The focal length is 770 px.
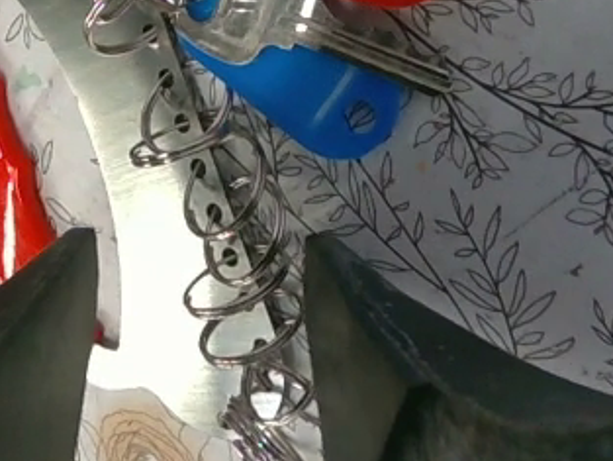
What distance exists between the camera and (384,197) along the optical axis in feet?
0.47

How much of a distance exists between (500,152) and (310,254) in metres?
0.04

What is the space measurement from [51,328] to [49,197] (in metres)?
0.10

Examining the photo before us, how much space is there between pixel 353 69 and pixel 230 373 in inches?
3.08

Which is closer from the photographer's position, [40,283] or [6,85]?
[40,283]

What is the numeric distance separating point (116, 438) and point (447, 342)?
0.452 ft

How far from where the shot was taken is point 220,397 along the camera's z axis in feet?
0.59

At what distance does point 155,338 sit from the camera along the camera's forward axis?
0.610ft

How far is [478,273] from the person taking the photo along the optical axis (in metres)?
0.14

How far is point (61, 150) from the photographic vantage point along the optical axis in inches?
7.24

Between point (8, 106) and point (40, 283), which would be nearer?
point (40, 283)

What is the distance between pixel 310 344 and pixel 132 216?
0.06 meters

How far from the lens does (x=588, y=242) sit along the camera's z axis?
0.13m

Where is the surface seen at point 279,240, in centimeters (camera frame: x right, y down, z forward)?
(-0.6, 0.2, 15.8)

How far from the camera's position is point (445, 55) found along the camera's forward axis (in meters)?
0.13

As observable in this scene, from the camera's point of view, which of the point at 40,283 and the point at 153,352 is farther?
the point at 153,352

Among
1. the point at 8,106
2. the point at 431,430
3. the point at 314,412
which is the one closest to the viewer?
the point at 431,430

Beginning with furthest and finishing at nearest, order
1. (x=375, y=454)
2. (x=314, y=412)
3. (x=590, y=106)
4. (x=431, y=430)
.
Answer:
1. (x=314, y=412)
2. (x=590, y=106)
3. (x=375, y=454)
4. (x=431, y=430)

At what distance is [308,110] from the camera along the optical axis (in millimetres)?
139

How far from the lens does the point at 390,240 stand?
0.14 meters

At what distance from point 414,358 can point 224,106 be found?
0.266 feet

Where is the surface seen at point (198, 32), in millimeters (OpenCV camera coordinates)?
(-20, -38, 142)

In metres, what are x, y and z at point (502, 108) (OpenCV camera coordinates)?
(0.031, -0.020, 0.127)
